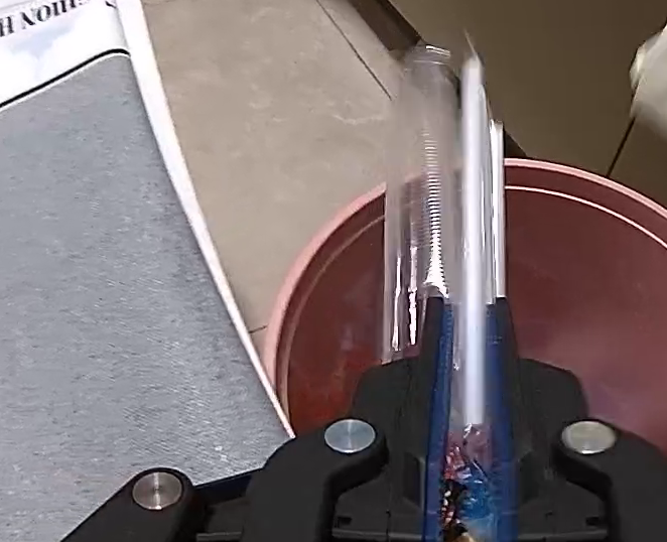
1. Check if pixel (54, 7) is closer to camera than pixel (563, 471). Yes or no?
No.
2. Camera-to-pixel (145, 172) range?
About 10.4 inches.
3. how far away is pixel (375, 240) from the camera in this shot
About 13.0 inches.
